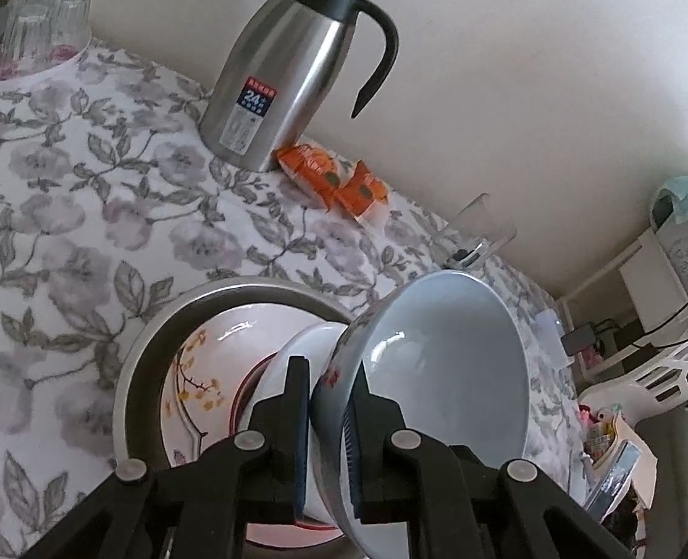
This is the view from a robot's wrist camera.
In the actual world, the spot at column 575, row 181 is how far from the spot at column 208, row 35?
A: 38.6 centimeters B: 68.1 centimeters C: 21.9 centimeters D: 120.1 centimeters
B: 68.1 centimeters
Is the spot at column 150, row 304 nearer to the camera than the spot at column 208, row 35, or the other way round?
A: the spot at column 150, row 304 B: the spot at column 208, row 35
A: the spot at column 150, row 304
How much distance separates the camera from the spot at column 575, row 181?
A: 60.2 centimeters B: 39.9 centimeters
A: 60.2 centimeters
